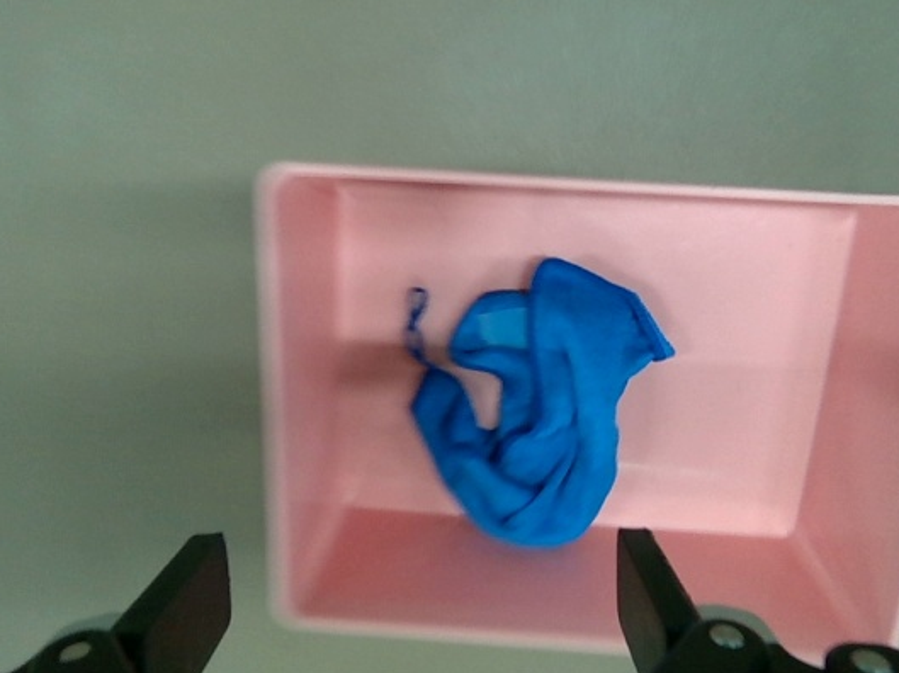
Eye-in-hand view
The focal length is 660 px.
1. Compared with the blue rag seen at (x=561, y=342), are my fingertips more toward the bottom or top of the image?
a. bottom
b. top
a. bottom
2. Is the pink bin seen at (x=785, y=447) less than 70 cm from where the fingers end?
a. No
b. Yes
b. Yes
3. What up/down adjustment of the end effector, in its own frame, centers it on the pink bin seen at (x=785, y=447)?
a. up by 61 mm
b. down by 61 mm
b. down by 61 mm
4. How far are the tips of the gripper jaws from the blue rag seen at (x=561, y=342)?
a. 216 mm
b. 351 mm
a. 216 mm
